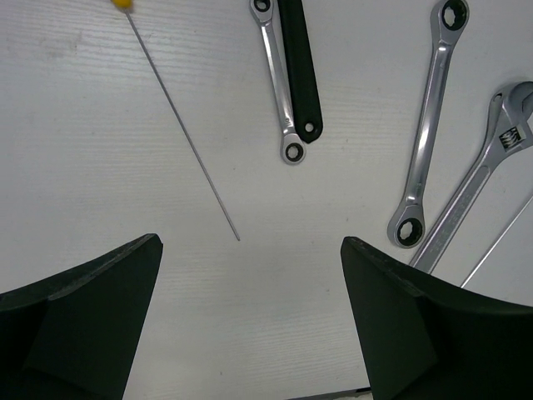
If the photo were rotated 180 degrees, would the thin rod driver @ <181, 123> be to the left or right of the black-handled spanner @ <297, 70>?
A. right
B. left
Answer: A
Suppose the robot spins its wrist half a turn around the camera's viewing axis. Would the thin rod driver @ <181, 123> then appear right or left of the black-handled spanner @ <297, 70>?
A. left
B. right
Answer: B
